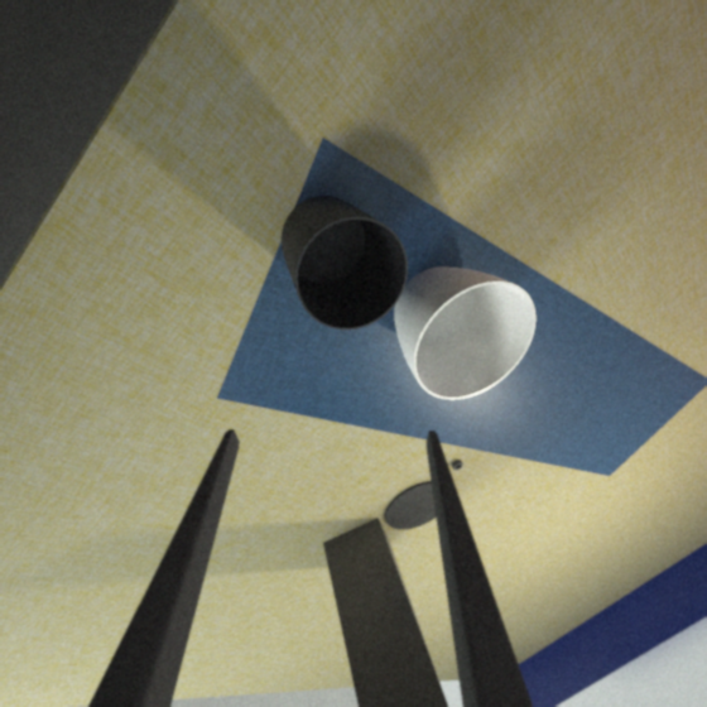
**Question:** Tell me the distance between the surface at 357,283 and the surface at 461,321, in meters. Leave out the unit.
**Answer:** 0.12

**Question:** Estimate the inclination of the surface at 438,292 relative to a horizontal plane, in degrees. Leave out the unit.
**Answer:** 84

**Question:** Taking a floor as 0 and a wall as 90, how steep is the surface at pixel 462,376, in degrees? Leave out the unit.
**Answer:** 83

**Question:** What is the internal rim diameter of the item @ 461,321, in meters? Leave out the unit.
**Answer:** 0.10

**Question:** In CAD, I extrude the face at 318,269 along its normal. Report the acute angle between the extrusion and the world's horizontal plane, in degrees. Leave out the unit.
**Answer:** 90

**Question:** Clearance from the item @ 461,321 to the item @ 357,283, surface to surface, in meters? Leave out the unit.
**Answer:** 0.03

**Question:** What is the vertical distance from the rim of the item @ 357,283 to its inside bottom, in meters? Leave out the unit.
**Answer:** 0.08

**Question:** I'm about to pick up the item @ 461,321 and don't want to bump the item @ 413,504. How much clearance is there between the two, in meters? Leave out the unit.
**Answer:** 0.22

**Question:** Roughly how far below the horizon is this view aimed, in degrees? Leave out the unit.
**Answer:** 54

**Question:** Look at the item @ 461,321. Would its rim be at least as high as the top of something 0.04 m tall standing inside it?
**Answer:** Yes.

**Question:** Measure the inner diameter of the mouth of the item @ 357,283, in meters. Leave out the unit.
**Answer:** 0.06

